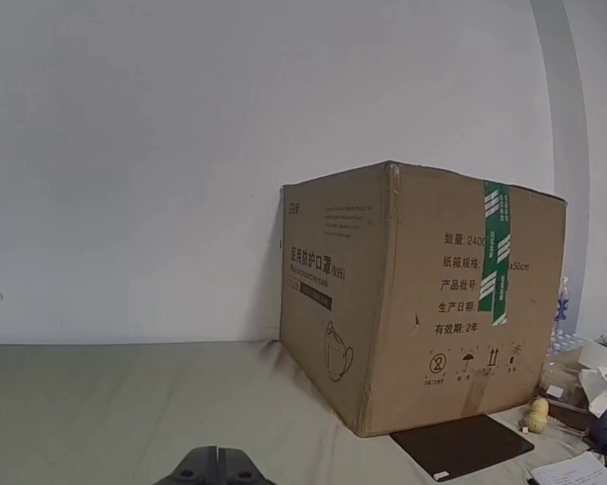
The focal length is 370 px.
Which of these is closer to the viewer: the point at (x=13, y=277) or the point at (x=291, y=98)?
point at (x=13, y=277)
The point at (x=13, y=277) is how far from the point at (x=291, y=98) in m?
1.058
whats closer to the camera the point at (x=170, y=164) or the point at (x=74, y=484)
point at (x=74, y=484)
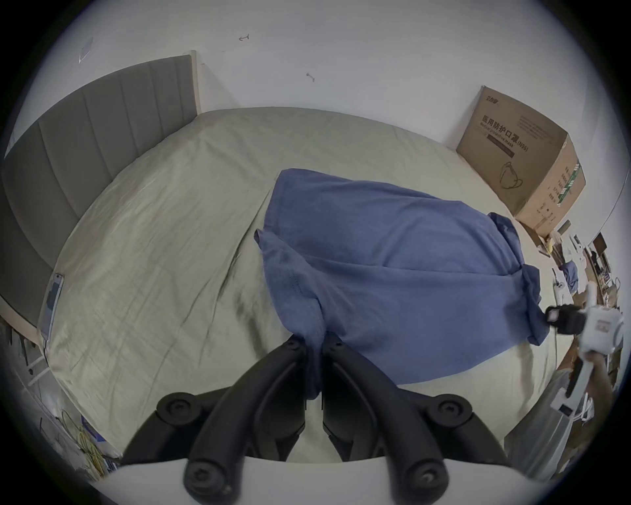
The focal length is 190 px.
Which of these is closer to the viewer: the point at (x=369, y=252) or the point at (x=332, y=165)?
point at (x=369, y=252)
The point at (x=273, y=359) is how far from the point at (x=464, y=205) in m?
0.482
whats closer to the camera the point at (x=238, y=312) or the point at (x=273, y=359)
point at (x=273, y=359)
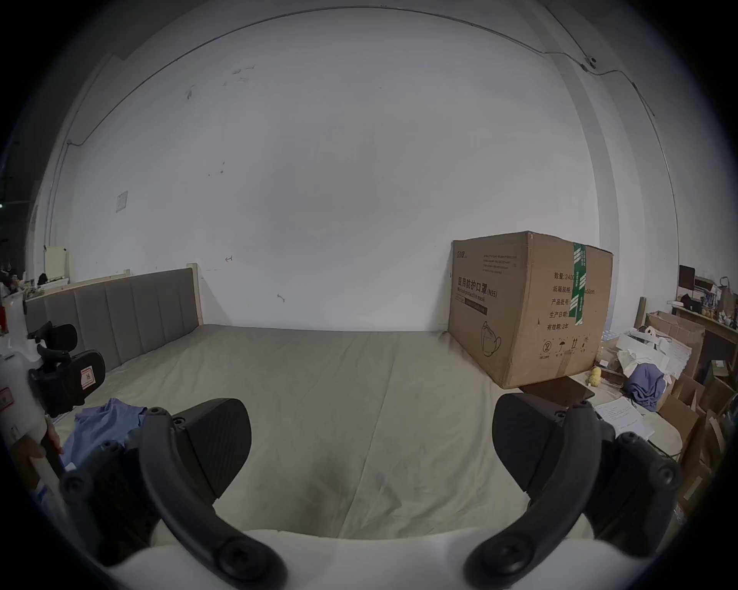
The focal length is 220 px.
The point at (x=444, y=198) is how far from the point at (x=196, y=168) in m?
1.569
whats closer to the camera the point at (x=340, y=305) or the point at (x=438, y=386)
point at (x=438, y=386)
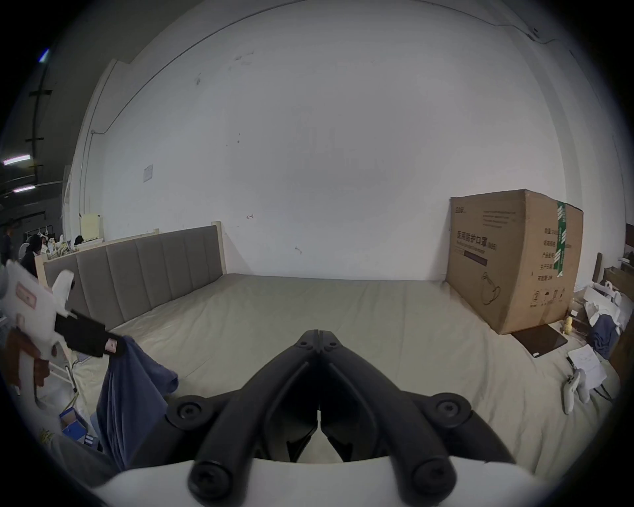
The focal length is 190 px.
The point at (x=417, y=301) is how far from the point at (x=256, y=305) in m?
0.721
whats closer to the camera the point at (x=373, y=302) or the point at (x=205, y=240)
point at (x=373, y=302)
